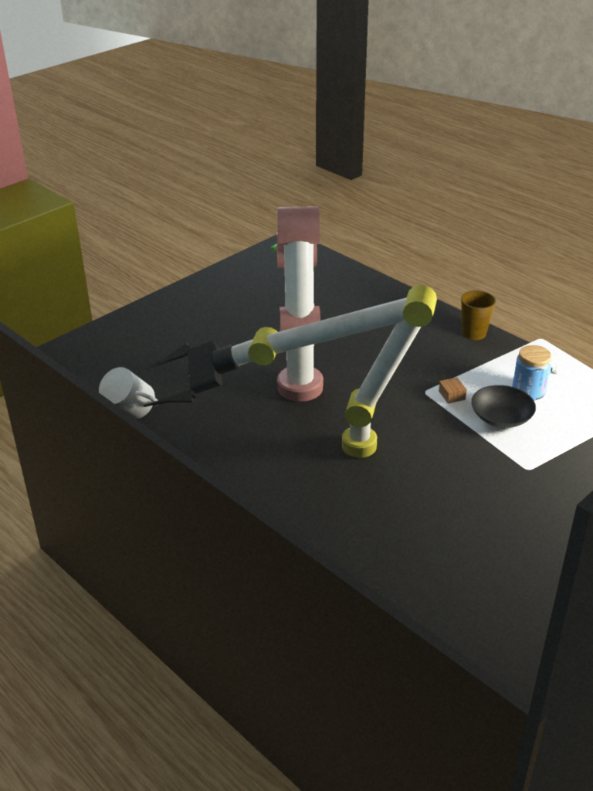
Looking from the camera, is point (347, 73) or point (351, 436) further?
point (347, 73)

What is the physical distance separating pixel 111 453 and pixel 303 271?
583 mm

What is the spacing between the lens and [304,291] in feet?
7.038

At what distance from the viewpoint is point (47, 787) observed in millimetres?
2214

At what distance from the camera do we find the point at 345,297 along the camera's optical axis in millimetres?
2647

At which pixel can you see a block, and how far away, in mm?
(452, 390), 2256 mm

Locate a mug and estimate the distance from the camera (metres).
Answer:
(127,392), 2.139 metres

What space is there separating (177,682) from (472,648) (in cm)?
99.1

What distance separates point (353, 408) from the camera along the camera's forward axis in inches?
80.30

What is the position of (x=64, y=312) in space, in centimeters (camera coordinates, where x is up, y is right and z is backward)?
(29.3, -81.9, -342.0)

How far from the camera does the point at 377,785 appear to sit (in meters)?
1.914

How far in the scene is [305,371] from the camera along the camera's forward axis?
2249 millimetres

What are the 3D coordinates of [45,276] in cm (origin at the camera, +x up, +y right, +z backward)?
(40.3, -85.4, -329.4)

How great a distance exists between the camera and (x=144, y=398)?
218.3 cm

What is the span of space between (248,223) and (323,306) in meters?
1.902

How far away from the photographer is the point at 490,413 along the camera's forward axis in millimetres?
2228

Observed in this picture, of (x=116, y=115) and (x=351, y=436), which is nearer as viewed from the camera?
(x=351, y=436)

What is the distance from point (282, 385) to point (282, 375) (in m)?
0.035

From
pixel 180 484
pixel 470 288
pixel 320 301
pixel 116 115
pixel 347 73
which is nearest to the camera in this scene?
pixel 180 484
